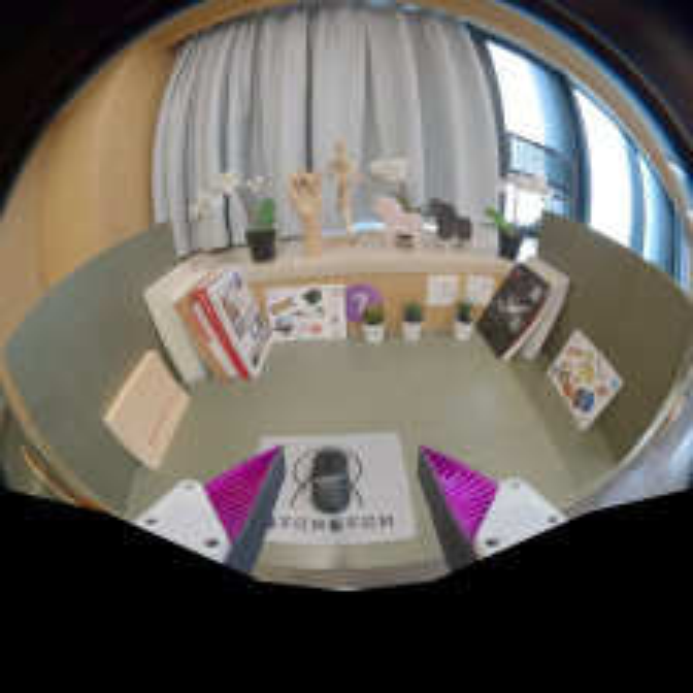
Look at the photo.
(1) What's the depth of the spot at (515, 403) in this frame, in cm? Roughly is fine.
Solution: Somewhere near 50 centimetres.
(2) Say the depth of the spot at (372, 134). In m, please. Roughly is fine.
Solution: The spot at (372, 134) sits about 0.79 metres away.
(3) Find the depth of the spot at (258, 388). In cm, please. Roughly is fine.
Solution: It's about 59 centimetres away.
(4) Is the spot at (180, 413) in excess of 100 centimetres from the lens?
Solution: no
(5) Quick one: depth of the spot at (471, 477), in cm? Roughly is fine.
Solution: It's roughly 11 centimetres from the lens.
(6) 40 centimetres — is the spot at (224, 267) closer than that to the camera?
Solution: no
